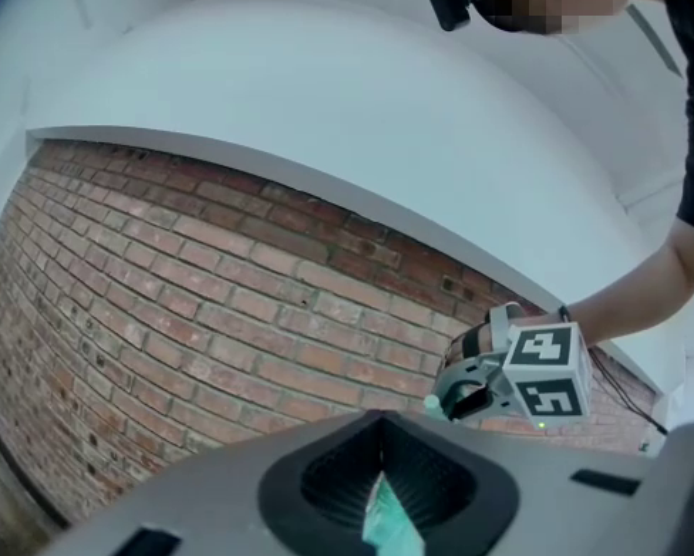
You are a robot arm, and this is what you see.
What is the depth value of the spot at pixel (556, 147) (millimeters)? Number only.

766

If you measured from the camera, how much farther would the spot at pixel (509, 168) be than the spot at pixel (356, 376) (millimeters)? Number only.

111

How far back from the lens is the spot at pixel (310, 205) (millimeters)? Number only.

566

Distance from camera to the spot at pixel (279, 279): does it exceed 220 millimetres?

yes

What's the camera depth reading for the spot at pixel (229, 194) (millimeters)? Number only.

546

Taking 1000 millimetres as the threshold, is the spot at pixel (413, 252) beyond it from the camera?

no

